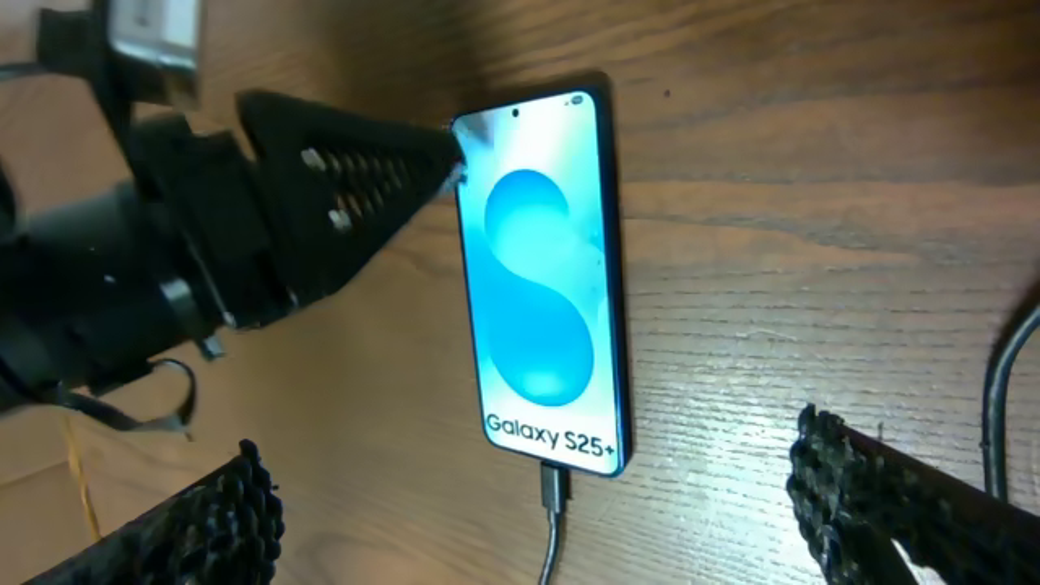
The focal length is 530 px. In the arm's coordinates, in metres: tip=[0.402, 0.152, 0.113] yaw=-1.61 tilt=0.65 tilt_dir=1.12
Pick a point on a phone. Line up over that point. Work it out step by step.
Phone: pixel (540, 221)
Spot straight below the gripper: (708, 336)
Error right in the image: about -0.067 m
Error up in the image: about 0.040 m
Image right, in the arm's axes = (cos(yaw), sin(yaw)) = (cos(-1.61), sin(-1.61)) = (-0.039, -0.999)
Image up, in the arm's axes = (-sin(yaw), cos(yaw)) = (0.999, -0.039)
Move = error right * image right + error up * image up = -0.067 * (-0.039, -0.999) + 0.040 * (0.999, -0.039) = (0.043, 0.065) m
New position = tip + move = (0.402, 0.152) + (0.043, 0.065) = (0.445, 0.217) m
Length of the move = sqrt(0.043^2 + 0.065^2) = 0.078 m
Already lined up (within 0.02 m)? 0.078 >= 0.02, so no
